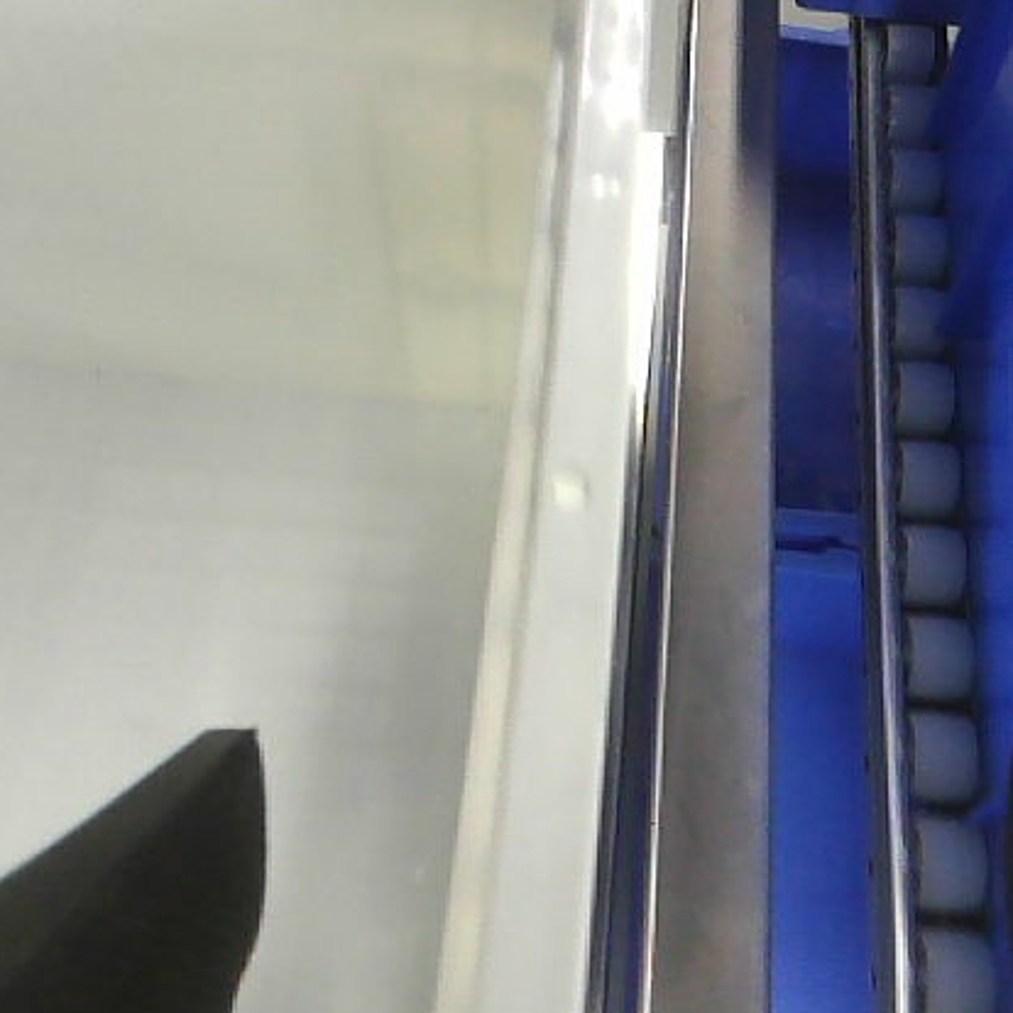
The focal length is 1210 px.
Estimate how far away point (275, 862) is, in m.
0.367
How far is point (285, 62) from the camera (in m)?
0.301
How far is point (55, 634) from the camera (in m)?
0.396
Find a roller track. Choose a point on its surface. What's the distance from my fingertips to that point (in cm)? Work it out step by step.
Where the fingertips would meet: at (652, 781), depth ≈ 12.0 cm
Roller track: at (926, 759), depth ≈ 41.9 cm
Ahead = object depth − fingertip depth = 41.9 − 12.0 = 29.9 cm
Right of the fingertips ≈ 9.4 cm
Down from the fingertips ≈ 6.7 cm
Total distance = √(ahead² + right² + down²) = √(29.9² + 9.4² + 6.7²) = 32.1 cm
